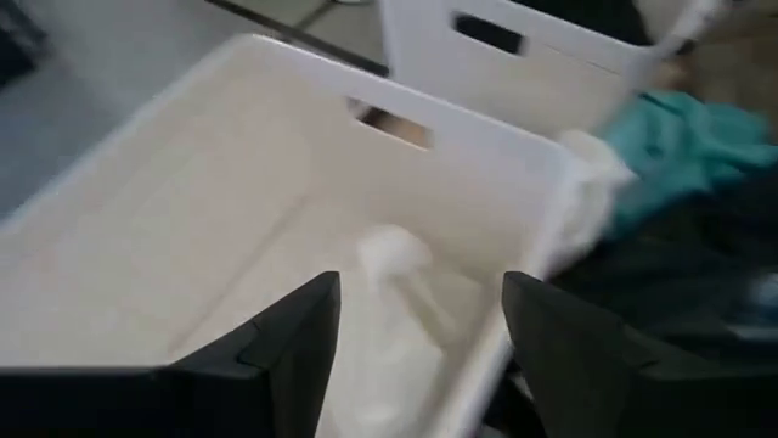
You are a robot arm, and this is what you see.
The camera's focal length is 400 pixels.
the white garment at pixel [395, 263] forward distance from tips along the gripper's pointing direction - 22 cm
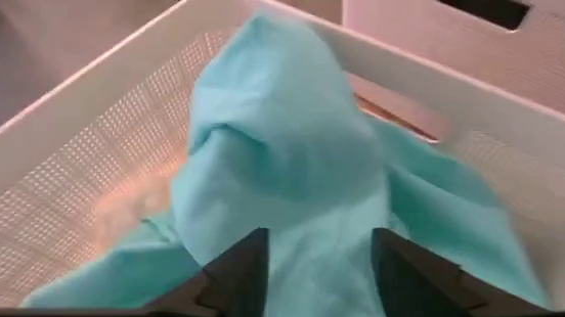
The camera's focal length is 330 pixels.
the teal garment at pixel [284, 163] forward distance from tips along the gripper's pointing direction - 6 cm
